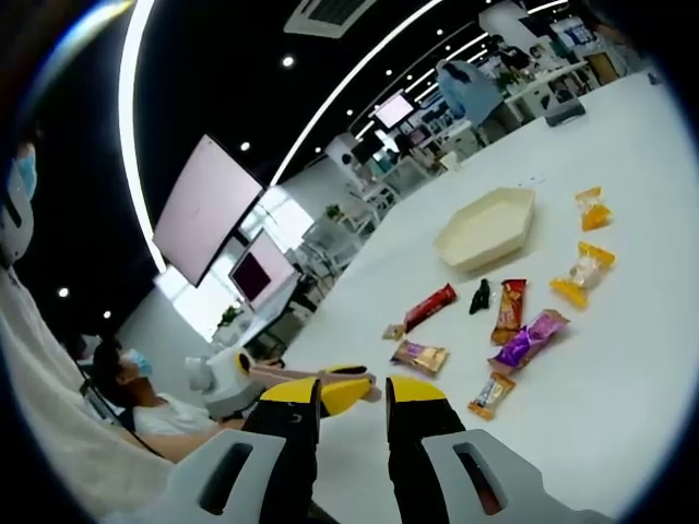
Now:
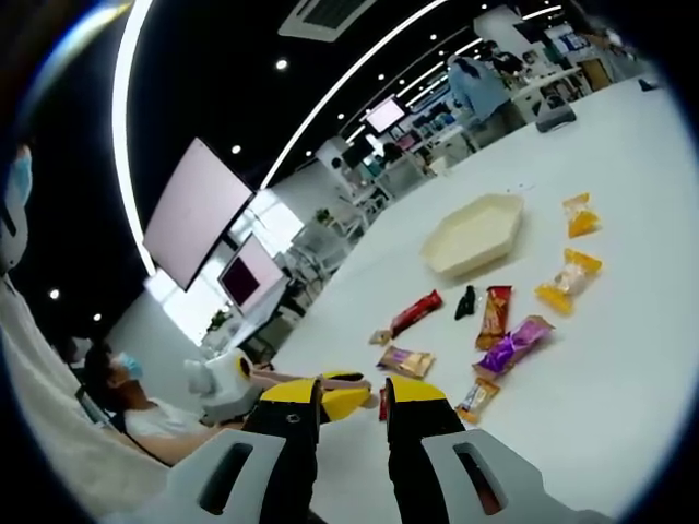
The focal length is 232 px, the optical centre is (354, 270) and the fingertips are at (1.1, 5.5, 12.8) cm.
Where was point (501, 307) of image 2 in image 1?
[517, 300]
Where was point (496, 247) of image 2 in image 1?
[509, 240]
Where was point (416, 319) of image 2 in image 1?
[430, 313]
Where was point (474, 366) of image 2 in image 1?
[490, 360]
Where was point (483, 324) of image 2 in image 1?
[498, 318]
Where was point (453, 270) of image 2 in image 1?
[467, 263]
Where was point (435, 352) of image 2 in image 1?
[449, 346]
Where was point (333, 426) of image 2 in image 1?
[335, 420]
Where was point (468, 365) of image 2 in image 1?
[483, 359]
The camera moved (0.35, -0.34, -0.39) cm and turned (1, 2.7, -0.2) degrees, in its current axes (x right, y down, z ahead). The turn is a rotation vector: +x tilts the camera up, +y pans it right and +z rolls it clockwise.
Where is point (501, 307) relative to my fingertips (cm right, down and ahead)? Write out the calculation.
Same point in image 1: (517, 300)
Lens distortion: too large to triangulate
Depth ≈ 21.3 cm
Right of the camera ≈ 16.1 cm
Down from the camera ≈ 4.0 cm
Offset = (right, down, depth) − fingertips = (16.1, 4.0, 21.3) − (1.1, 5.5, 12.8) = (15.0, -1.5, 8.5) cm
Would closing now pinch that exact spot? no
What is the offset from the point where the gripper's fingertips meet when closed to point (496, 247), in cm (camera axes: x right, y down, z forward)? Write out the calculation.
Same point in image 1: (509, 240)
Lens distortion: too large to triangulate
Depth ≈ 26.8 cm
Right of the camera ≈ 19.1 cm
Down from the camera ≈ -3.2 cm
Offset = (right, down, depth) − fingertips = (19.1, -3.2, 26.8) − (1.1, 5.5, 12.8) = (18.0, -8.7, 14.0) cm
Would closing now pinch that exact spot? no
